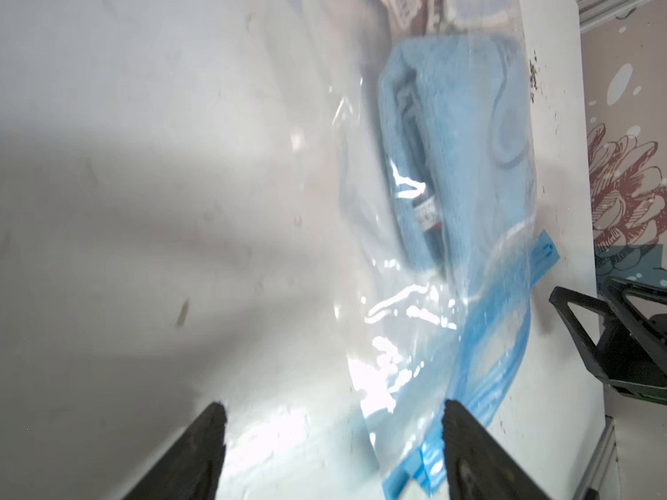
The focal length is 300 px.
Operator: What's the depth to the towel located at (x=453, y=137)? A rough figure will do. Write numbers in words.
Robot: Fifteen centimetres.
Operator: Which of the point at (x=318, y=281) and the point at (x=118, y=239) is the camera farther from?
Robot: The point at (x=318, y=281).
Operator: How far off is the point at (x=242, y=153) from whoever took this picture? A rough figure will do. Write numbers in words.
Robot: Eleven centimetres.
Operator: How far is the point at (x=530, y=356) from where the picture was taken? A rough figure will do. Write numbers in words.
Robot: Thirty-one centimetres.
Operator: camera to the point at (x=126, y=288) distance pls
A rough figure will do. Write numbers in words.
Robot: Nine centimetres.
